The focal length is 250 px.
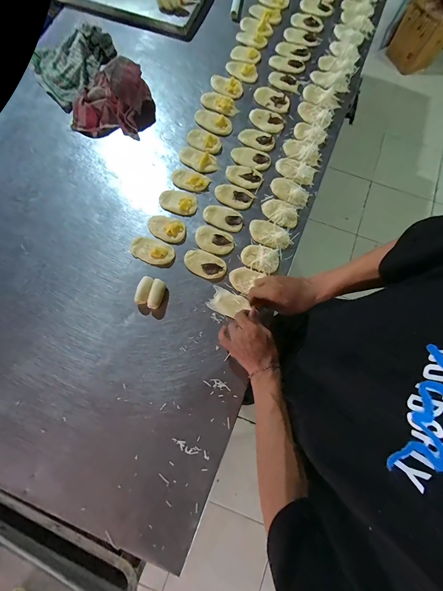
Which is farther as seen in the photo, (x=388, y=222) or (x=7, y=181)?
(x=388, y=222)

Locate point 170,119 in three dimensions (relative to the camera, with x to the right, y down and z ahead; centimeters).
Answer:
(-13.7, -46.9, 67.2)

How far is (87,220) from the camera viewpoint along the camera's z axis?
1.988 feet

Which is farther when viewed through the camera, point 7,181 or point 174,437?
point 7,181

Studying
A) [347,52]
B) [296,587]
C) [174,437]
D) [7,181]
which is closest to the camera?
[296,587]

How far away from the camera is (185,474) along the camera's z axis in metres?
0.475

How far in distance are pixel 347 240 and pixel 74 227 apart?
1.517m

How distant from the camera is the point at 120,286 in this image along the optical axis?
0.566 m

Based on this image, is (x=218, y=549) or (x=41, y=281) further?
(x=218, y=549)

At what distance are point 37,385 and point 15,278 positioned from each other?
0.810 ft

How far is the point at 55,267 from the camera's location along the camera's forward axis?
1.896 feet

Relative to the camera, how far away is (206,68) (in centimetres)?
70.7

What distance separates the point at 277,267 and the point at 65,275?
479 millimetres

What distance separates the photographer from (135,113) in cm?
63.9

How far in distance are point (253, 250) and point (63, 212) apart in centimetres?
46.8

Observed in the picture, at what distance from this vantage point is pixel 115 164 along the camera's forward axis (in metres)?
0.643

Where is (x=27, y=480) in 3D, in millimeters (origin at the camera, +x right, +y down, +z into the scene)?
(-361, 344, 469)

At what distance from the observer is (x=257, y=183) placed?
612mm

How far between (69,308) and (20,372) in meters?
0.153

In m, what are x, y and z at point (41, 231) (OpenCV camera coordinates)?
(-0.427, -0.151, 0.597)

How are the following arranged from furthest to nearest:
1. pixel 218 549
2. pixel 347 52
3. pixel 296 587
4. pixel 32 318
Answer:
pixel 218 549 → pixel 347 52 → pixel 32 318 → pixel 296 587

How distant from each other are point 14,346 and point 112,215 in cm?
35.5

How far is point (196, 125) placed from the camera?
670 millimetres
